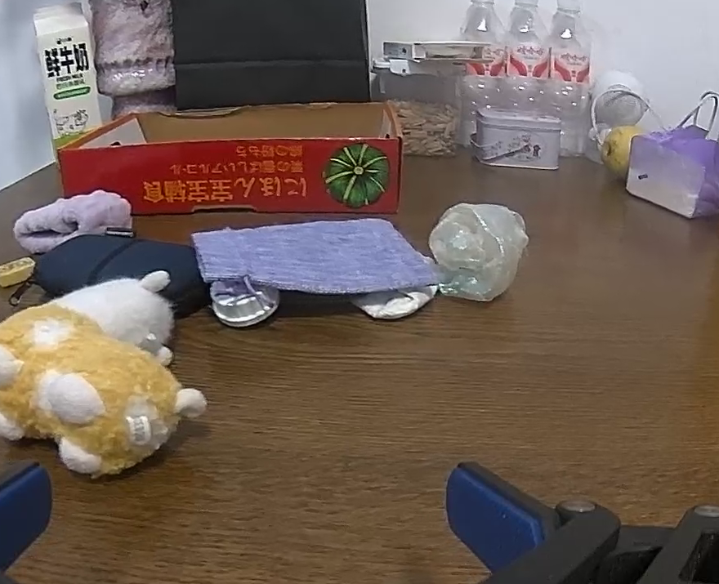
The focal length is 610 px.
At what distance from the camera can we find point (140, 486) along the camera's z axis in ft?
0.759

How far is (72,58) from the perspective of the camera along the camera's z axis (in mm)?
697

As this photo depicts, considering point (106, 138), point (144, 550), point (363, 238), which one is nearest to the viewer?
point (144, 550)

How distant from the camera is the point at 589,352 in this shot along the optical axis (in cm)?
33.7

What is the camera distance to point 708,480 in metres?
0.238

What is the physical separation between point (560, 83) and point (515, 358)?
0.573 metres

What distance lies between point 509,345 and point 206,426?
0.177m

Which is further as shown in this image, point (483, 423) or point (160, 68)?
point (160, 68)

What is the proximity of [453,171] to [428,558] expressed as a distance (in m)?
0.552

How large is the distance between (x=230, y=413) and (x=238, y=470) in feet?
0.135

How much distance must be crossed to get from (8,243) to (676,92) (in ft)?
2.951

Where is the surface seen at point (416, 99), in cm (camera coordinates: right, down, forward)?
(7.8, -24.4, 74.6)

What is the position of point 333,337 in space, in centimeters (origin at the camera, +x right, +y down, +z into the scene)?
(-1.5, 2.6, 34.8)

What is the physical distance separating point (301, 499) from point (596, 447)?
0.453 ft

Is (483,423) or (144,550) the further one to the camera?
(483,423)

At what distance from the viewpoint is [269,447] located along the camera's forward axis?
0.260 m

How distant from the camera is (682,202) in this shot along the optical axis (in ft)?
1.920

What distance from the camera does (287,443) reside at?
0.262 meters

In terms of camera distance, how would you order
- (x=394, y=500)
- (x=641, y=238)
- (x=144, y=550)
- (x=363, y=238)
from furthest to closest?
(x=641, y=238) > (x=363, y=238) > (x=394, y=500) > (x=144, y=550)

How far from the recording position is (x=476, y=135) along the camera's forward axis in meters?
0.755

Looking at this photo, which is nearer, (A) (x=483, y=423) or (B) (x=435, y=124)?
(A) (x=483, y=423)

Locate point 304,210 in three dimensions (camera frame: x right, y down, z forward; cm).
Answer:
(-4.9, -7.4, 54.9)

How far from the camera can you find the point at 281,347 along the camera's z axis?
336 mm
